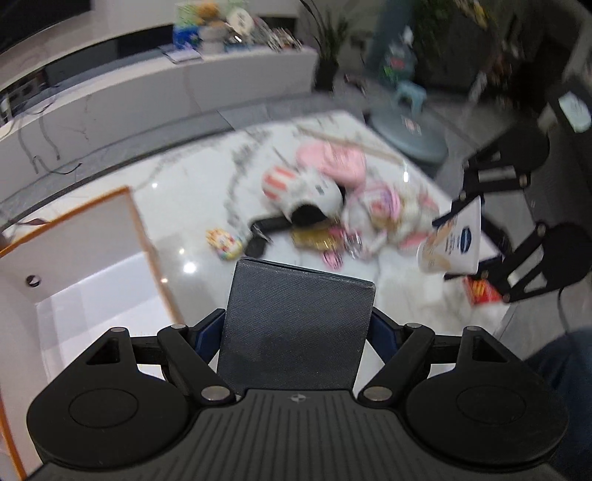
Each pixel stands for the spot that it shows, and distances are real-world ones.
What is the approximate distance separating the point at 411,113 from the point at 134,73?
177.0 centimetres

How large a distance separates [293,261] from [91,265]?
26.9 cm

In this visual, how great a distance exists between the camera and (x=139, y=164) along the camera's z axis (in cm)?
42.9

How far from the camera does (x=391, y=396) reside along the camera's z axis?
0.183 ft

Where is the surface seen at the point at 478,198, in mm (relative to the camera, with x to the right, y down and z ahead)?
(147, -40, 186)

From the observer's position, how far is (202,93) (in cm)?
116.6

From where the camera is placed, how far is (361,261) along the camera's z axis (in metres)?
0.38

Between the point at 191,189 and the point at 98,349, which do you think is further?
the point at 191,189

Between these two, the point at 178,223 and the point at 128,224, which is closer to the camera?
the point at 128,224

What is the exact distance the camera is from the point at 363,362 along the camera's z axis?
29.5 centimetres

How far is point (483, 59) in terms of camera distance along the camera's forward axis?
2.13 metres

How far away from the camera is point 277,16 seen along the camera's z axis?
121.4cm

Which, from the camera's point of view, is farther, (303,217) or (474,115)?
(474,115)

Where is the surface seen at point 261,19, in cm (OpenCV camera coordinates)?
(-20.5, -129.4, 116.5)

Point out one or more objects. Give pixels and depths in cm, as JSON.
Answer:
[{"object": "orange-edged white storage box", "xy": [85, 255], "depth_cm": 26.2}, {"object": "stool", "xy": [407, 126], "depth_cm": 65.6}, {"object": "dark grey box", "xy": [296, 326], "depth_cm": 12.9}, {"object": "small round charm", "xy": [224, 242], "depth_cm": 34.1}, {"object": "marble table", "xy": [192, 192], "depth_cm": 40.4}, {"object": "red packet", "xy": [481, 291], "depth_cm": 37.4}]

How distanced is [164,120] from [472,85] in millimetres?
3386

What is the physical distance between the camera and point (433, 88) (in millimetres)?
2129

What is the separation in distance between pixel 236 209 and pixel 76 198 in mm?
300
